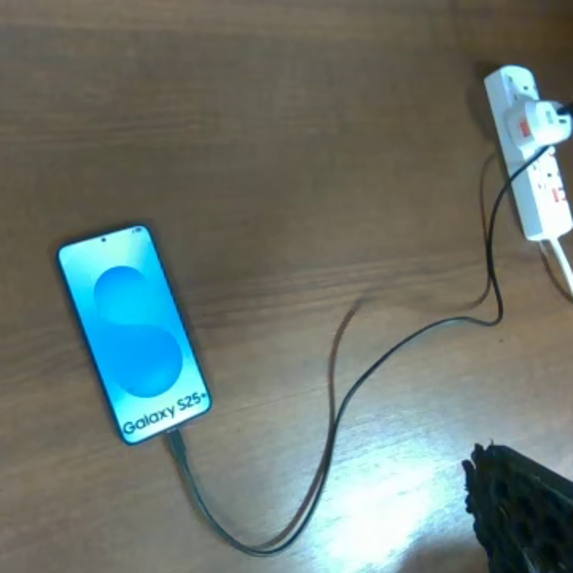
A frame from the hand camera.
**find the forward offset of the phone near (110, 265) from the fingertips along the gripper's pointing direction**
~11.6 inches

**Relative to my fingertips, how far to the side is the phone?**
3.9 inches left

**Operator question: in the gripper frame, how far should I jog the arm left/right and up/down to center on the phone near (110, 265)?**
3.9 inches left, 3.4 inches down

